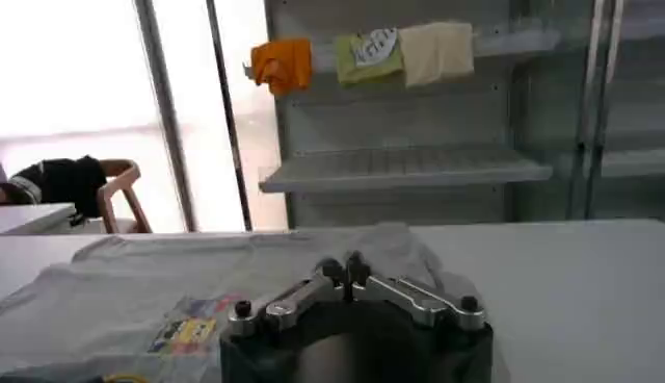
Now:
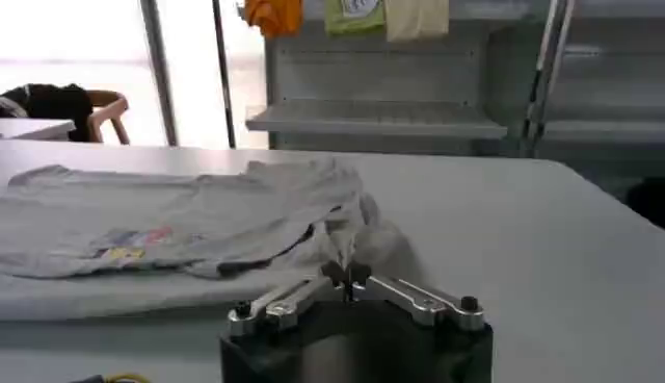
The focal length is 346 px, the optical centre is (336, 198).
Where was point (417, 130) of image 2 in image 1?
[449, 178]
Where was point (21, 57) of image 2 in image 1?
[40, 135]
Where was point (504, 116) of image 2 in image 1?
[545, 153]
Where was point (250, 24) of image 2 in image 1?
[258, 83]
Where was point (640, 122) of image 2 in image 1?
out of view
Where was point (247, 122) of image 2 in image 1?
[261, 184]
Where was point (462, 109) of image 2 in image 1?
[494, 149]
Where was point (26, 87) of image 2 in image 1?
[40, 165]
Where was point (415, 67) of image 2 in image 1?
[435, 108]
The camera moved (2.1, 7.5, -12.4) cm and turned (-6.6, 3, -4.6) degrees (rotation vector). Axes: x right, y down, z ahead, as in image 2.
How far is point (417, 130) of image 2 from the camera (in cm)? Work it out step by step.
In image 1: (449, 178)
Lens distortion: small
Corrected for the turn = (449, 178) rotated by (6.6, -3, 4.6) degrees = (433, 147)
Shift in y = 147 − 130 = 17 px
Pixels from centre = 147 − 198 = -51 px
Depth = (focal length × move down − pixels from centre × move ahead) / shift = (346 × 7.5 − (-51) × (-12.4)) / 17 = (2595 − 632.4) / 17 = 1962.6 / 17 = 115.4 cm
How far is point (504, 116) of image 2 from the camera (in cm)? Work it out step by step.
In image 1: (545, 153)
Lens distortion: small
Corrected for the turn = (545, 153) rotated by (6.6, -3, 4.6) degrees = (529, 130)
Shift in x = 529 − 504 = 25 px
Pixels from centre = 529 − 336 = 193 px
Depth = (focal length × move right − pixels from centre × move ahead) / shift = (346 × 2.1 − 193 × (-12.4)) / 25 = (726.6 − (-2393.2)) / 25 = 3119.8 / 25 = 124.8 cm
